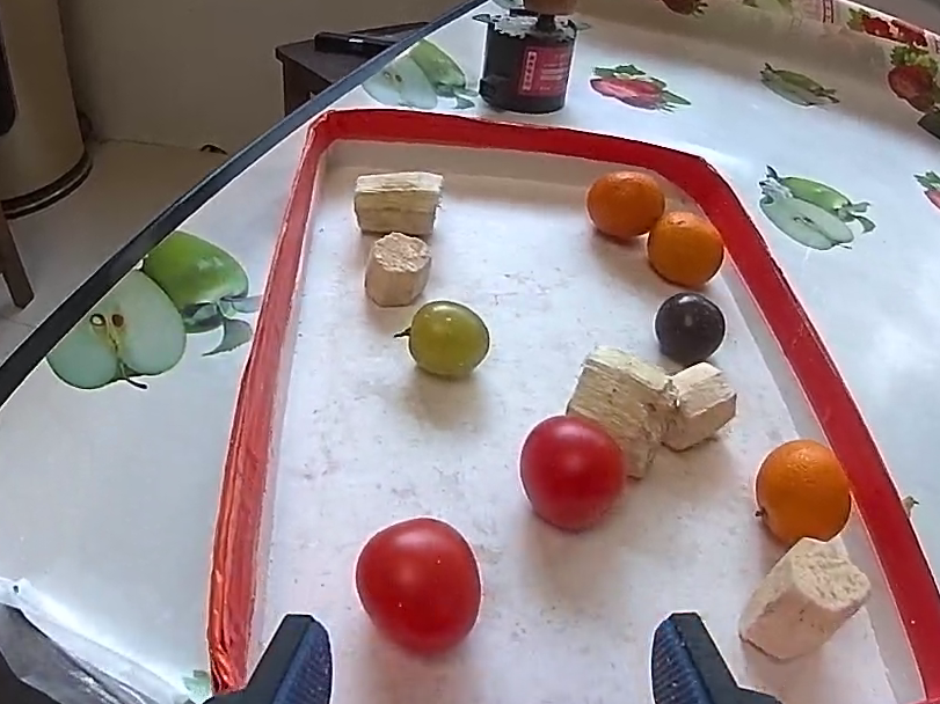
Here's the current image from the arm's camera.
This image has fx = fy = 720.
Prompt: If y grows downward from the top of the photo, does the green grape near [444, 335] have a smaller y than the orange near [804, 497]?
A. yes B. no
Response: A

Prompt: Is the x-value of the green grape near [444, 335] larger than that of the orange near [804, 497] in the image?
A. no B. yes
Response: A

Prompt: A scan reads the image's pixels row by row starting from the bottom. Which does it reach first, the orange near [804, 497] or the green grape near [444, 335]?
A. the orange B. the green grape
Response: A

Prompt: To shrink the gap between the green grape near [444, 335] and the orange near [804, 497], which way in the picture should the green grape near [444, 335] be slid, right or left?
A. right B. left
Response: A

